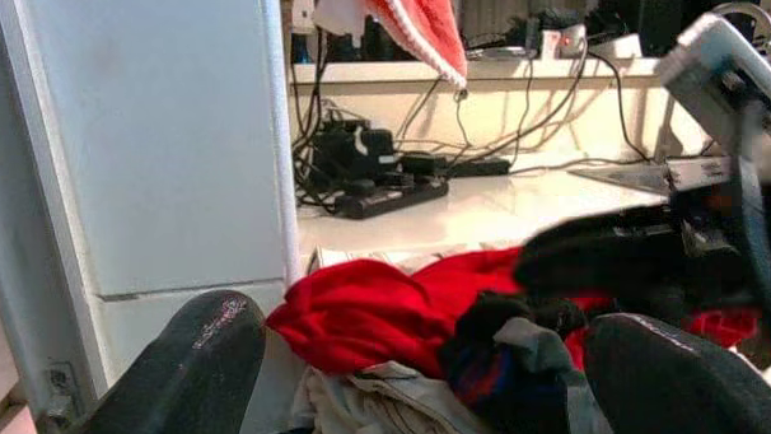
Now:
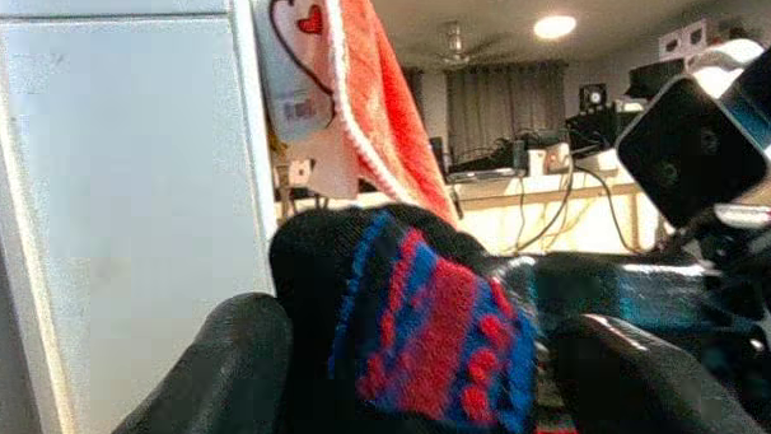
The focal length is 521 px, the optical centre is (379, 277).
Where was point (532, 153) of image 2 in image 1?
[546, 34]
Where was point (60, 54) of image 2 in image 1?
out of view
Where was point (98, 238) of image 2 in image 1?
[97, 20]
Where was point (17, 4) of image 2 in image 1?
out of view
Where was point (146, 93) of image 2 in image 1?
out of view
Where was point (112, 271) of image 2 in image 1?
[113, 59]
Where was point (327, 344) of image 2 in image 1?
moved
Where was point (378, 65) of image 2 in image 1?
out of view
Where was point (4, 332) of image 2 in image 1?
[3, 111]
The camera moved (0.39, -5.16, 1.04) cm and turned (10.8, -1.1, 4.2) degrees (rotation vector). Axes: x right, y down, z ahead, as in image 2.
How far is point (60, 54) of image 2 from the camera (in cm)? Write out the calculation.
In image 1: out of view, so can't triangulate
Estimated depth ≈ 28.3 cm
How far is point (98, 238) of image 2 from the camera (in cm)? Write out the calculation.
In image 1: (97, 20)
Lens distortion: small
Without the rotation = (97, 20) rotated by (-10.8, 1.1, -4.2) degrees = (115, 153)
Disparity in y = 153 − 238 = -85 px
Pixels from centre = 153 − 277 = -124 px
Depth = (focal length × move down − pixels from centre × move ahead) / disparity = (521 × (-5.16) − (-124) × 1.04) / (-85) = (-2688.36 − (-128.96)) / (-85) = -2559.4 / (-85) = 30.1 cm
